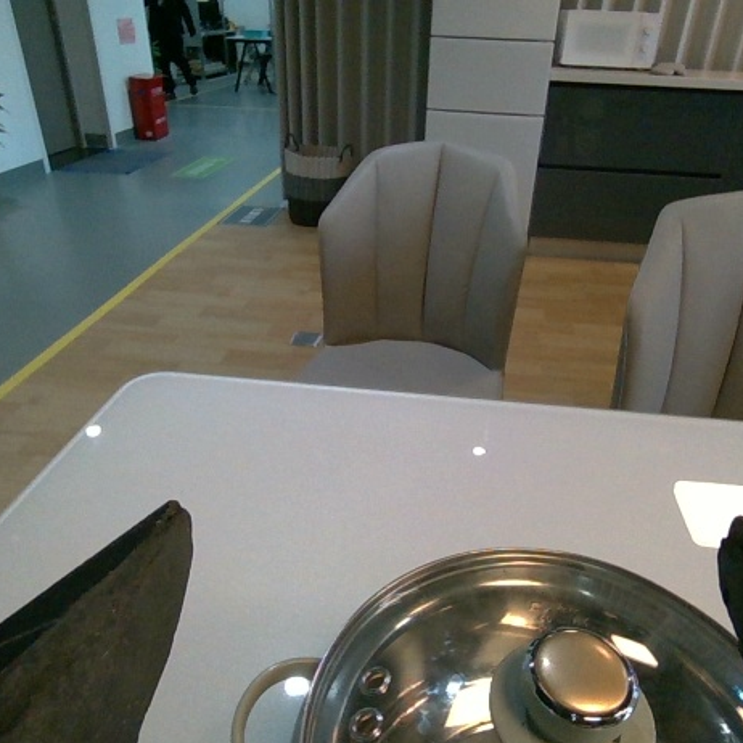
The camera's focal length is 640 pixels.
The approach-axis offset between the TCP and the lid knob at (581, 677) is 9.3 cm.
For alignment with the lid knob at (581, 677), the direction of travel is right.
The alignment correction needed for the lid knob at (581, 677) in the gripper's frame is 6.9 cm right and 16.5 cm down.
